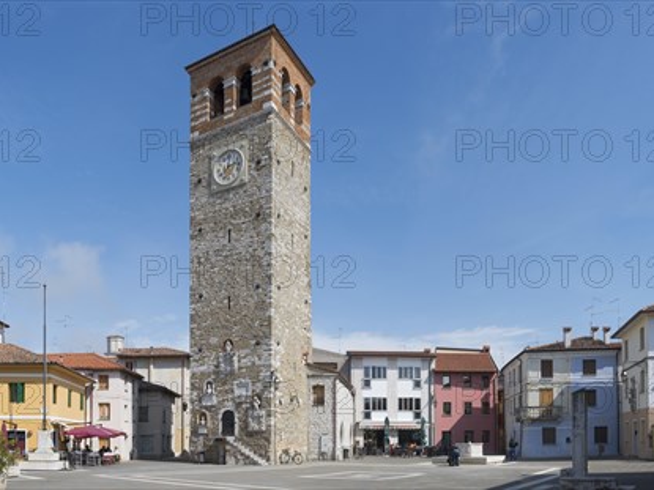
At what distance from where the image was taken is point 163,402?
56.7m

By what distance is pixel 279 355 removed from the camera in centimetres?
4347

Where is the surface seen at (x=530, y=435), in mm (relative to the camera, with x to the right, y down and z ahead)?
(13584, 12761, 56261)

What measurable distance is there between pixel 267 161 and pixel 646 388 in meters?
23.5

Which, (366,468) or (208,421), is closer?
(366,468)

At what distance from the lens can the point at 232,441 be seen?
43.0 m

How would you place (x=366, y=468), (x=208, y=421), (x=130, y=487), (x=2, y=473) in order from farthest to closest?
(x=208, y=421) → (x=366, y=468) → (x=130, y=487) → (x=2, y=473)

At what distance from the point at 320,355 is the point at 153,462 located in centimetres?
3152

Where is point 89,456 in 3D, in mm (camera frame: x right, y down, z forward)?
(-11378, 10095, 39368)

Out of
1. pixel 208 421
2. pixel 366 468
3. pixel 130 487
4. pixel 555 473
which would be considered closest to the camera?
pixel 130 487

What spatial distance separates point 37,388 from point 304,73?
24245 millimetres

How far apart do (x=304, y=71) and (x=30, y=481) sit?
1263 inches

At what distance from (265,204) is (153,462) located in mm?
14963

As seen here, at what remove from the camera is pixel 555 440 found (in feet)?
182

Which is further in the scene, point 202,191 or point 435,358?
point 435,358

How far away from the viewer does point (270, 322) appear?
1690 inches

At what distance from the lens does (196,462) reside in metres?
43.4

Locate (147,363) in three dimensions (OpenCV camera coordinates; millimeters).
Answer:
(-13108, 8619, 60222)

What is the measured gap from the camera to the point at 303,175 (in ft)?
163

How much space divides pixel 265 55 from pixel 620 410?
104ft

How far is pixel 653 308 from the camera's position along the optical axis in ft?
142

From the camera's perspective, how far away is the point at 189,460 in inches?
1758

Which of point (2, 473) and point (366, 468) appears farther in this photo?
point (366, 468)
